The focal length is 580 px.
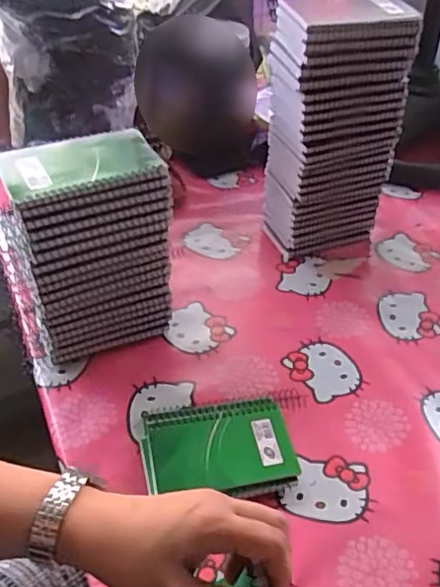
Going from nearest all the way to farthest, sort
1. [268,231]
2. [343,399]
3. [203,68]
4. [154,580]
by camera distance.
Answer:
[154,580], [343,399], [268,231], [203,68]

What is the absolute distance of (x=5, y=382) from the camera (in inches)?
46.19

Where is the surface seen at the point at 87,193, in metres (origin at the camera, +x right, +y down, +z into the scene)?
(-0.109, -0.080, 0.507)

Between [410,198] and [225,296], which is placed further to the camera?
[410,198]

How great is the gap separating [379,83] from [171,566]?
543 millimetres

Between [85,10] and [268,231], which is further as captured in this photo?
[268,231]

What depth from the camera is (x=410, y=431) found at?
56.4 cm

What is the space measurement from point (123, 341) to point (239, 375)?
13.3cm

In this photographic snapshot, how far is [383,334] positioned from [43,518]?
454 mm

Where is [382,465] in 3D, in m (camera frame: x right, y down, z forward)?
(0.157, 0.166, 0.533)

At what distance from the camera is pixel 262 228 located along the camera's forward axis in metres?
0.80

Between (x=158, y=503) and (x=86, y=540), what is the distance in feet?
0.15

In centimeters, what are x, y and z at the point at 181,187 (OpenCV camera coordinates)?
(-5.2, -14.7, 86.1)

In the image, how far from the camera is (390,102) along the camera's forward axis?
2.179ft

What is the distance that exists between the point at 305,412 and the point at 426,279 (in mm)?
281

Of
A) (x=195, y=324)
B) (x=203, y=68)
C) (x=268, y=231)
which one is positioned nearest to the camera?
(x=195, y=324)

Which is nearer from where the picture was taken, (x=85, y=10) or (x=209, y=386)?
(x=209, y=386)

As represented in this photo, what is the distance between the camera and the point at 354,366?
62.5 centimetres

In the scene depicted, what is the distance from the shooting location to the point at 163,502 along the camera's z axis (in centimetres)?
34.0

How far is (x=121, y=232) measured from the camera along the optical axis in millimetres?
550

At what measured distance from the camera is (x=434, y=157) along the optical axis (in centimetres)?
91.3

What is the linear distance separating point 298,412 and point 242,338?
12.1cm

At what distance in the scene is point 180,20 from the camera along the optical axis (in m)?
0.95
